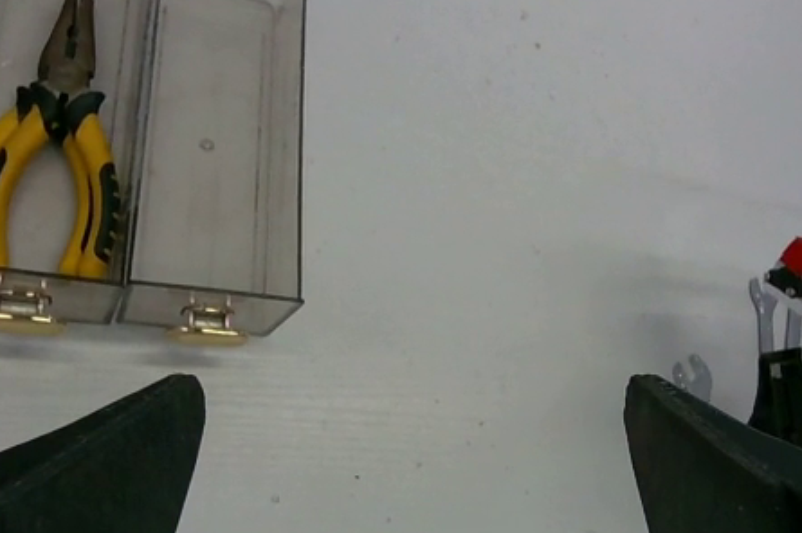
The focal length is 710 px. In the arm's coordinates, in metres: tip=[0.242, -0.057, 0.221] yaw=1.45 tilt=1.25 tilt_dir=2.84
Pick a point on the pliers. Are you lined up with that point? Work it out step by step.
Pliers: at (56, 110)
Going straight down, the gripper lands at: (201, 478)
Offset right in the image ≈ -0.090 m
Offset up in the image ≈ 0.169 m
Image right, in the arm's axes = (cos(yaw), sin(yaw)) = (cos(1.45), sin(1.45)) = (0.121, 0.993)
Image up, in the arm's axes = (-sin(yaw), cos(yaw)) = (-0.993, 0.121)
Move = offset right × image right + offset up × image up = -0.090 × (0.121, 0.993) + 0.169 × (-0.993, 0.121) = (-0.179, -0.069) m
Target = tip + move = (0.242, -0.057) + (-0.179, -0.069) = (0.063, -0.126) m
Distance to move = √((-0.179)² + (-0.069)²) = 0.192 m
Lined up (within 0.02 m)? 0.192 ≥ 0.02, so no
